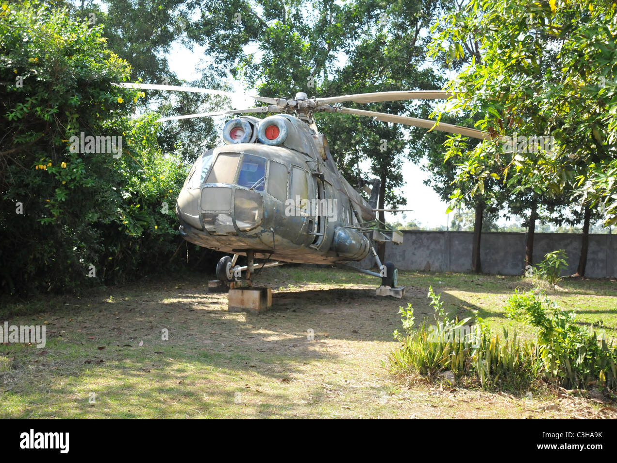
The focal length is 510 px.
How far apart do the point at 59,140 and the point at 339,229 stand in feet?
19.2

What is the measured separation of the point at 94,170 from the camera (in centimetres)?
915

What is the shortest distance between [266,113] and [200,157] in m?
13.7

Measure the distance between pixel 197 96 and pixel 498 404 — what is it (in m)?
28.0

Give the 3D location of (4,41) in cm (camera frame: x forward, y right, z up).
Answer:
(821, -489, 306)

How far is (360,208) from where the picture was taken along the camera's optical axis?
13977mm

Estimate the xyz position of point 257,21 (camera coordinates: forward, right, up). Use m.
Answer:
(27.00, -2.73, 11.11)

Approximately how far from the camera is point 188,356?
672cm

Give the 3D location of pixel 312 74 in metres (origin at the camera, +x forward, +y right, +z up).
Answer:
(23.83, 0.20, 7.36)

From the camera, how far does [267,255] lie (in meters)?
10.9

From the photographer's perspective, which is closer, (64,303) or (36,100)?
(36,100)

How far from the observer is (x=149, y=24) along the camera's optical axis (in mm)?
28469

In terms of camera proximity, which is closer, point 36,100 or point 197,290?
point 36,100

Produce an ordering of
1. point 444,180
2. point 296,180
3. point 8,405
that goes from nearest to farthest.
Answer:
point 8,405 < point 296,180 < point 444,180

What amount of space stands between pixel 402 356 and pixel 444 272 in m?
18.2

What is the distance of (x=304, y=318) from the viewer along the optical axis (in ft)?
32.9

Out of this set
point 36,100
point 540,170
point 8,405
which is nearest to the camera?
point 8,405

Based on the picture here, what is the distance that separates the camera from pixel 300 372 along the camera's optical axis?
6.13 meters

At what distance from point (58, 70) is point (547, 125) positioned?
291 inches

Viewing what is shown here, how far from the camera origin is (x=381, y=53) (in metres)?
24.0

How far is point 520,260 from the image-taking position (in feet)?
77.8

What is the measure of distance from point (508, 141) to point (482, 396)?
2.78m

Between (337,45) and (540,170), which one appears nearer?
(540,170)
